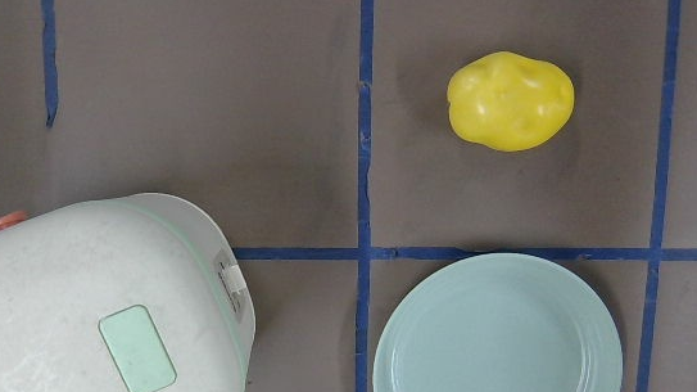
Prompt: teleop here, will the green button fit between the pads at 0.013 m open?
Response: No

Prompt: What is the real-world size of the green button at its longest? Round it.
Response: 0.04 m

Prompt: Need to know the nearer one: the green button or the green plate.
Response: The green button

